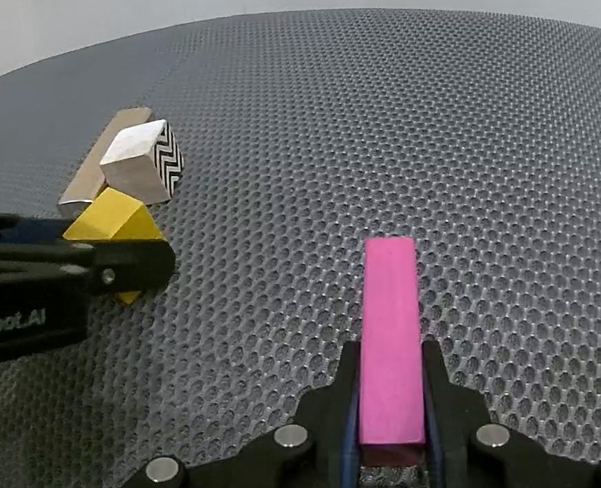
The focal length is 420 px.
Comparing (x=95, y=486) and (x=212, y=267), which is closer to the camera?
(x=95, y=486)

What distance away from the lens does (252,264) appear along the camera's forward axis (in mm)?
183

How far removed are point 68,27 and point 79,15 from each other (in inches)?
1.56

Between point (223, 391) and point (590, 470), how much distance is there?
0.123 metres

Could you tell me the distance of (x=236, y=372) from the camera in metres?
0.153

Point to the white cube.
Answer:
(144,168)

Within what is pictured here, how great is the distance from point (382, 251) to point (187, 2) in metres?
0.426

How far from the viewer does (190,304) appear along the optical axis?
0.178 m

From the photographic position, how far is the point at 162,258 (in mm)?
184

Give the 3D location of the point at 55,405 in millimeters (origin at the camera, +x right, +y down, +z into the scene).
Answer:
(-117, 72, 161)

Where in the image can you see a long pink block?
(391, 337)

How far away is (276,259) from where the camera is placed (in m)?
0.183

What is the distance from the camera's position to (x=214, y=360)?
161mm

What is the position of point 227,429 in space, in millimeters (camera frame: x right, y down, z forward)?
(-28, 65, 139)

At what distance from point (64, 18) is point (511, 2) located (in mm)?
590

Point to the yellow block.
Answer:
(115, 223)

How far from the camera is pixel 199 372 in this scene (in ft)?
0.521

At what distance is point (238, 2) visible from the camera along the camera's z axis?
0.396m
